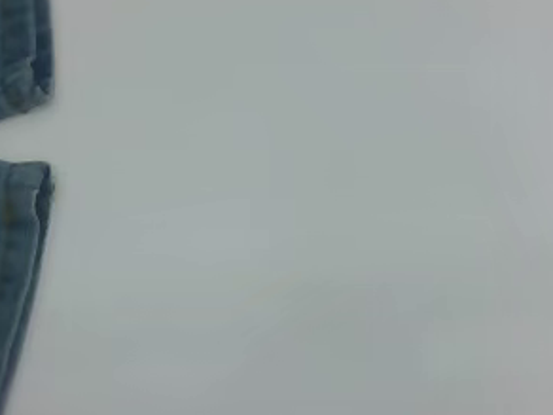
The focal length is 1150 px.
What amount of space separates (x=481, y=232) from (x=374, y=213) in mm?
45

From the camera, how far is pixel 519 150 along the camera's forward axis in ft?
1.644

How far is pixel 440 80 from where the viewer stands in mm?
526

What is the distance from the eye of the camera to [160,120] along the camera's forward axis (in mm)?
520

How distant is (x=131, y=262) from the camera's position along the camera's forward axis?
1.568ft

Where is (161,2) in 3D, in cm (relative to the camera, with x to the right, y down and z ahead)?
(-5.6, -9.9, 56.2)

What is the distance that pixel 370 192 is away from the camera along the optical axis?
49.2 cm

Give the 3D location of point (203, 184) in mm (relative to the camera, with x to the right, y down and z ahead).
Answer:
(-32, -10, 499)

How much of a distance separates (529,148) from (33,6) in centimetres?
24.4

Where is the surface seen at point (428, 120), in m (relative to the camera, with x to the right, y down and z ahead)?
(0.067, -0.038, 0.513)

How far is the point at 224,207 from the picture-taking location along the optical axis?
19.35 inches

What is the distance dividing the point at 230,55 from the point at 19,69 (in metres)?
0.098

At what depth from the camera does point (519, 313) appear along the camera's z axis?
0.457 metres

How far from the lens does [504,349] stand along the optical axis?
17.62 inches

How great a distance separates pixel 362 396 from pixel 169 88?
17.7 centimetres

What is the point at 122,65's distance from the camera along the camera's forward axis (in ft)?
1.771

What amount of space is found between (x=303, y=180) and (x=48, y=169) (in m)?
0.112

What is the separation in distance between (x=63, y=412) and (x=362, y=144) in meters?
0.174
